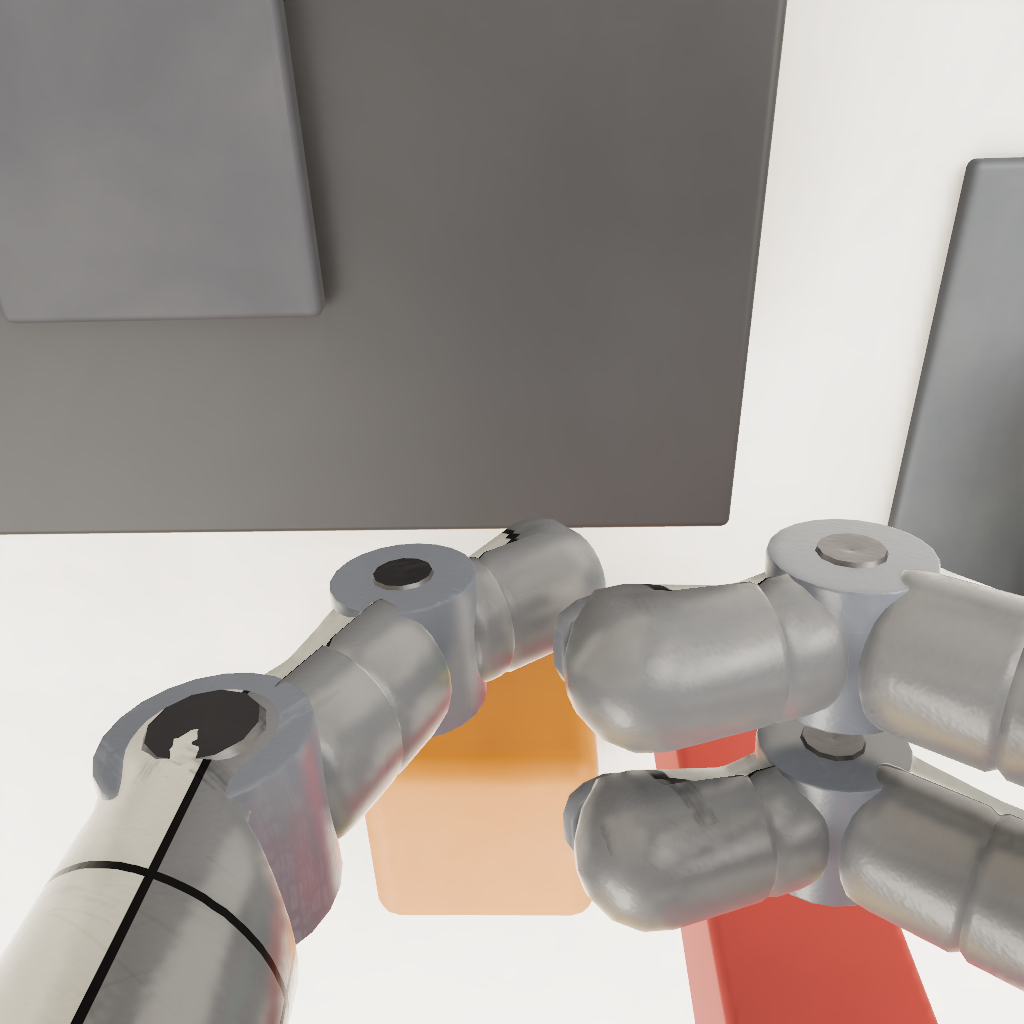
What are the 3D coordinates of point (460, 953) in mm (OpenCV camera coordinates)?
(-24, 202, 406)

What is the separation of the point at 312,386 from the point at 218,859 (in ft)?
0.392

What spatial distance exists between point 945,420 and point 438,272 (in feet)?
0.561

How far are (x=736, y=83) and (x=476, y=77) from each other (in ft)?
0.141

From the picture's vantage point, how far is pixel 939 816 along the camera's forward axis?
0.283ft

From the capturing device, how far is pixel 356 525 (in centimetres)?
19.2

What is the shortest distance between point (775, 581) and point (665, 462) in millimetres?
100

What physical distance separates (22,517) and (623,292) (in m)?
0.137

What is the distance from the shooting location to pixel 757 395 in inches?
10.33

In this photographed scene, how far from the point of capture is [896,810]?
0.088 metres

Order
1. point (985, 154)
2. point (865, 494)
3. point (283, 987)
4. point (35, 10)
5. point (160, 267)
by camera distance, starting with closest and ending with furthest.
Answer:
point (283, 987) → point (35, 10) → point (160, 267) → point (985, 154) → point (865, 494)

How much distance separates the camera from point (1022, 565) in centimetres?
28.5

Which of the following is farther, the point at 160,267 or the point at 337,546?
the point at 337,546

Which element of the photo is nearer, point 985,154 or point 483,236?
point 483,236

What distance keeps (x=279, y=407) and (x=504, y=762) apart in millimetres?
124

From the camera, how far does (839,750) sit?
0.095 m

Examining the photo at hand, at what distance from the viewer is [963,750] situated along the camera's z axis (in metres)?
0.078

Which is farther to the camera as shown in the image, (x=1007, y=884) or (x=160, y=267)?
(x=160, y=267)

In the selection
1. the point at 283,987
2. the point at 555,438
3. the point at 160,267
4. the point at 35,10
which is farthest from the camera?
the point at 555,438

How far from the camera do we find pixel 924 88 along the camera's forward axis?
22.0 cm

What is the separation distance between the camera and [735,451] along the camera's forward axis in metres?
0.182

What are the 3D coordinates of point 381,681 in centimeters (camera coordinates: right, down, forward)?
(-1.4, 1.8, 9.5)

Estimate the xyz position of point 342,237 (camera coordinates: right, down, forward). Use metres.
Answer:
(-0.031, -0.050, 0.161)
